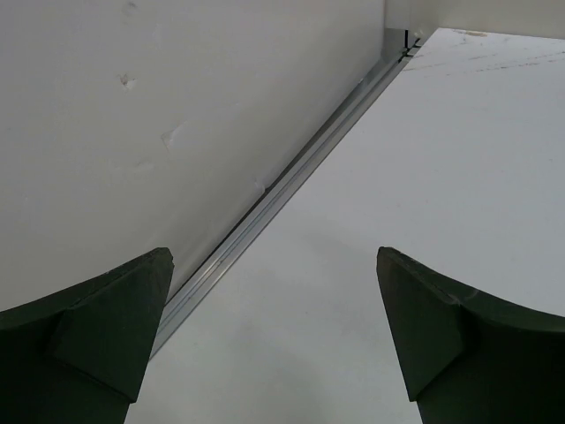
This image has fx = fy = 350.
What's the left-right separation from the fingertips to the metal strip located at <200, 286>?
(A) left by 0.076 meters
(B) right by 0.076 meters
A
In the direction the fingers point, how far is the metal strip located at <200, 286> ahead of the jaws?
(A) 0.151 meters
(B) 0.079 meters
B
